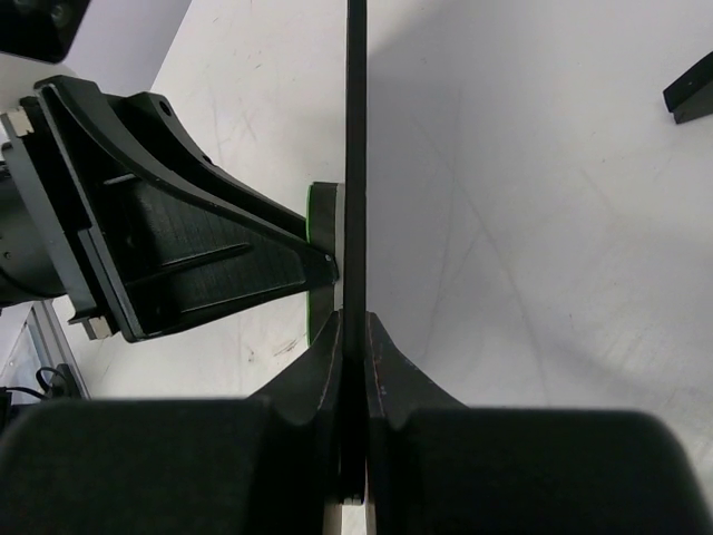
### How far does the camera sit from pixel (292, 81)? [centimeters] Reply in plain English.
That's 43 centimeters.

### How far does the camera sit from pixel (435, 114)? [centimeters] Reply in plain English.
That's 31 centimeters.

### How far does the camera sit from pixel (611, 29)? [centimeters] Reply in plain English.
That's 25 centimeters.

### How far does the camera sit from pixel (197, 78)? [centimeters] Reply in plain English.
That's 56 centimeters.

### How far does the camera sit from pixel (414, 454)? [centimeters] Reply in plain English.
That's 4 centimeters.

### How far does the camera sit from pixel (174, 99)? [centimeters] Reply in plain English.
That's 59 centimeters.

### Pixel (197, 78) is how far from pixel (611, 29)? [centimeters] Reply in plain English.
That's roughly 48 centimeters.

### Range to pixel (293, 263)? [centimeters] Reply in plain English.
18 centimeters, roughly.

